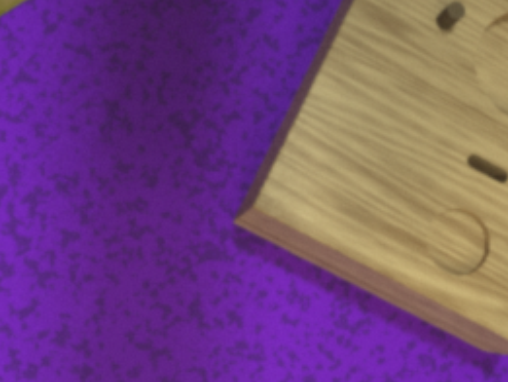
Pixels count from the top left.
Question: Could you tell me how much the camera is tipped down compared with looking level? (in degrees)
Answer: 75 degrees

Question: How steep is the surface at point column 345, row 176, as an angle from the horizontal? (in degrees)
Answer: 0 degrees

